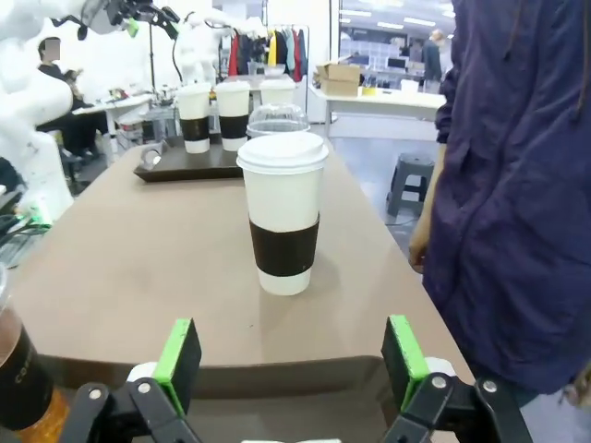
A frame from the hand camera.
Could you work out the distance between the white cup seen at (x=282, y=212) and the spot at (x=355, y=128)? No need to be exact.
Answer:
Roughly 177 in in a straight line.
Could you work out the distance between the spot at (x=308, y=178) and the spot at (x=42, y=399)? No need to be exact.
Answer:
Roughly 11 in in a straight line.
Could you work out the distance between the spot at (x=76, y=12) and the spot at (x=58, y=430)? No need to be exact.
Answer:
Roughly 33 in in a straight line.
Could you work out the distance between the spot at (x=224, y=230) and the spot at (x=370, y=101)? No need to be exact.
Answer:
Roughly 61 in in a straight line.
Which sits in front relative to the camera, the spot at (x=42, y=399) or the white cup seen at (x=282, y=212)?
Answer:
The spot at (x=42, y=399) is closer to the camera.
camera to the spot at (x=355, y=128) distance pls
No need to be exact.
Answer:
Looks like 177 in.
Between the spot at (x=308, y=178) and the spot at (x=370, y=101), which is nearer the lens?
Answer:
The spot at (x=308, y=178) is nearer the lens.
